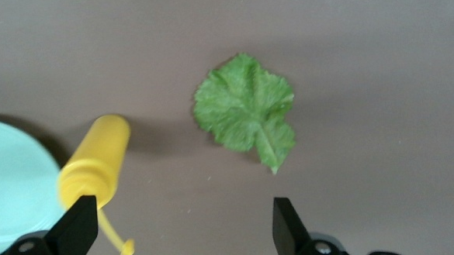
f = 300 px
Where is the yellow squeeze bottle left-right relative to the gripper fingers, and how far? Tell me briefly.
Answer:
Maybe 0.082 metres to the left.
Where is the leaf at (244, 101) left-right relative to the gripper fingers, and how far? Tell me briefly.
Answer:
Maybe 0.060 metres to the right.
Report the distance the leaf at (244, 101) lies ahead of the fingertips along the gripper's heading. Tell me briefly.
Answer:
0.219 metres along the approach axis.
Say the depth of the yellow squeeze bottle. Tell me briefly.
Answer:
Close to 0.241 metres.
